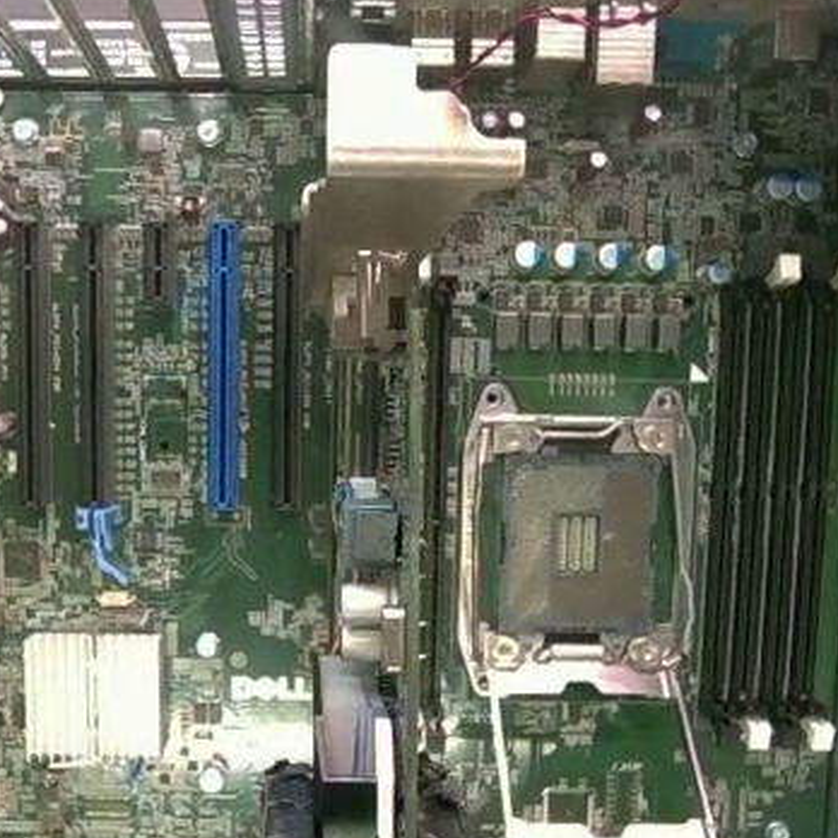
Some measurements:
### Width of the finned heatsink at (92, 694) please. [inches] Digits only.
1.8

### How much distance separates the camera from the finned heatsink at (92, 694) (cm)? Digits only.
31.2

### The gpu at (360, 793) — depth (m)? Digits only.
0.130

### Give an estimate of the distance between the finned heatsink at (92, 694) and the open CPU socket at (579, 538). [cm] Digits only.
16.8

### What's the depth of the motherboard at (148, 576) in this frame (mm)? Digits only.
313

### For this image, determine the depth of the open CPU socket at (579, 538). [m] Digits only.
0.311

